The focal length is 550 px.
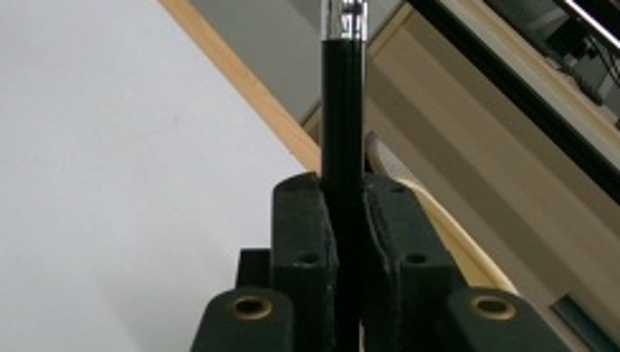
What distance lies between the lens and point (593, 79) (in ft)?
6.072

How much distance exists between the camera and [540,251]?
1342 mm

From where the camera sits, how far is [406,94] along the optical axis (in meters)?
1.455

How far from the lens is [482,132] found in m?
1.368

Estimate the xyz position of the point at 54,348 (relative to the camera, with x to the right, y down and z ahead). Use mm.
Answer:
(-99, 67, 209)

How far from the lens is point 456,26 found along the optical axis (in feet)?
3.518

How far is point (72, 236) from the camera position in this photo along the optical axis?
0.253 metres

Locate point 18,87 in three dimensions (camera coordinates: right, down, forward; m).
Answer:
(-0.162, -0.049, 0.301)

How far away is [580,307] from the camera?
1.313m

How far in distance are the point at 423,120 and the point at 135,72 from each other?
1.133 metres

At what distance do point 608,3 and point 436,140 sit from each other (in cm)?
62.7

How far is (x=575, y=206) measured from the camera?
50.57 inches

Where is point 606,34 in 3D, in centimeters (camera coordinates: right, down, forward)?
(81.6, -39.1, 154.5)

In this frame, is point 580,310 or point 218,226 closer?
point 218,226

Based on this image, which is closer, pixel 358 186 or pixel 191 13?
pixel 358 186

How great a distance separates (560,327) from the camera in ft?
4.422

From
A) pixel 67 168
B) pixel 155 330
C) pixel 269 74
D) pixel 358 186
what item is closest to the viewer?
pixel 358 186

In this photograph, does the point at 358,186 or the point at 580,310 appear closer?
the point at 358,186

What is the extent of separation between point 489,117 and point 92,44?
1136mm

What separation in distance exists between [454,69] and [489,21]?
0.136 m

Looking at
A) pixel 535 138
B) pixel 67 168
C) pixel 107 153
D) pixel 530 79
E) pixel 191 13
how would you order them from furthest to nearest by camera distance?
pixel 535 138 → pixel 530 79 → pixel 191 13 → pixel 107 153 → pixel 67 168

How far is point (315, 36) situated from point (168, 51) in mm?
1138

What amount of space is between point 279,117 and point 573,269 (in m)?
1.048
